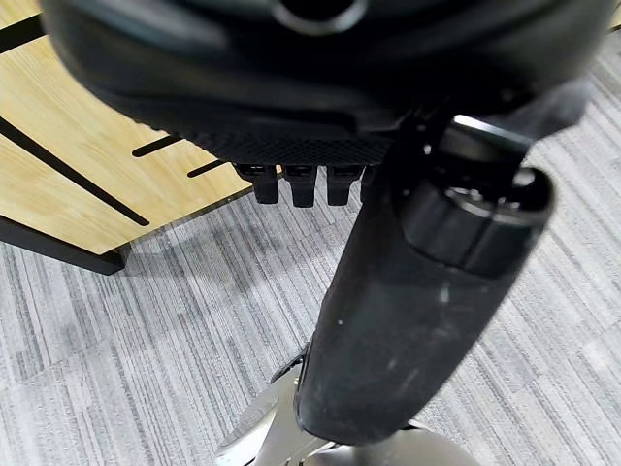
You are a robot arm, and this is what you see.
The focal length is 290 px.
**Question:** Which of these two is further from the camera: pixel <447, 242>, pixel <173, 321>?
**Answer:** pixel <173, 321>

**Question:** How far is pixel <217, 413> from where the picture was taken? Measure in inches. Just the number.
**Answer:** 22

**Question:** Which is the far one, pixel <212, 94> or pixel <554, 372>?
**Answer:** pixel <554, 372>

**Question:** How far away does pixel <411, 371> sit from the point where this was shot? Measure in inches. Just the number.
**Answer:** 3

